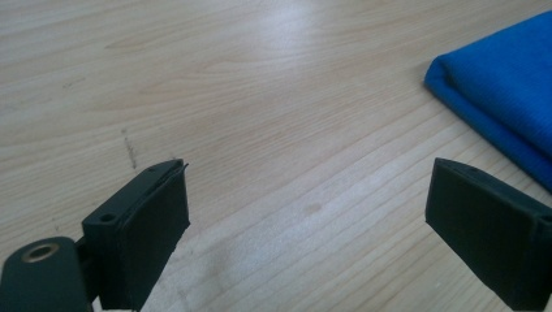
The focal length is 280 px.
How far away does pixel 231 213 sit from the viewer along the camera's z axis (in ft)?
0.480

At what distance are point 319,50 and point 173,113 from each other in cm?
11.8

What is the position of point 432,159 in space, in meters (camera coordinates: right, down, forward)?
(0.094, 0.002, 0.170)

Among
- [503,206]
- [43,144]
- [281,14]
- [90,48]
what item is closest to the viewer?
[503,206]

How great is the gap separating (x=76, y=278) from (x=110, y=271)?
10mm

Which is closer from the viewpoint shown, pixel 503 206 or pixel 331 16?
pixel 503 206

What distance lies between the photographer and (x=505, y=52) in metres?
0.187

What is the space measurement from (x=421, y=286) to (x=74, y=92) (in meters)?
0.230

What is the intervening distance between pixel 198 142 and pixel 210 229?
2.11 inches

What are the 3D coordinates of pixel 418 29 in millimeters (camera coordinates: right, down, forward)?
(120, -107, 237)

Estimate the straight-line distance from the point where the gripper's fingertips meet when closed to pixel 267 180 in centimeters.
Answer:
4.6

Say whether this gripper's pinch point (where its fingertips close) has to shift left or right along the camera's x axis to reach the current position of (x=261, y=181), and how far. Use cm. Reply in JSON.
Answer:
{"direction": "left", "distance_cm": 1.8}

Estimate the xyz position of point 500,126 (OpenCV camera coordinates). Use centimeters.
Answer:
(13.5, -1.8, 16.9)

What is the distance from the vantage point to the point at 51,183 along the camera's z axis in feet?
0.490

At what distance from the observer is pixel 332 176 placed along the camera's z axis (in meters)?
0.161

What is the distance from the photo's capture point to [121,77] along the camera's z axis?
0.191m

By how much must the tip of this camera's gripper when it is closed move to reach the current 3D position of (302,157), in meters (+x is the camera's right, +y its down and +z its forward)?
(0.006, -0.006, 0.052)

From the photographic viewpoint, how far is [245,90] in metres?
0.191

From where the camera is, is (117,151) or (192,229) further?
(117,151)

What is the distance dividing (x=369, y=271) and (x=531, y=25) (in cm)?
22.2

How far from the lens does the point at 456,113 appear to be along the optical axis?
190 mm

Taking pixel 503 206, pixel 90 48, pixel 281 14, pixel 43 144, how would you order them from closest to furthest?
pixel 503 206
pixel 43 144
pixel 90 48
pixel 281 14

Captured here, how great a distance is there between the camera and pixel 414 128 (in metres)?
0.182

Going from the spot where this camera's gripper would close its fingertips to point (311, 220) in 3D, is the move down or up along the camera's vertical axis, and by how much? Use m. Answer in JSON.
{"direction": "down", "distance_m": 0.026}

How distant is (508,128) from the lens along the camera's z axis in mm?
165

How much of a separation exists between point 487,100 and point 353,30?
0.371ft

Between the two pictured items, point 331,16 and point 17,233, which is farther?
point 331,16
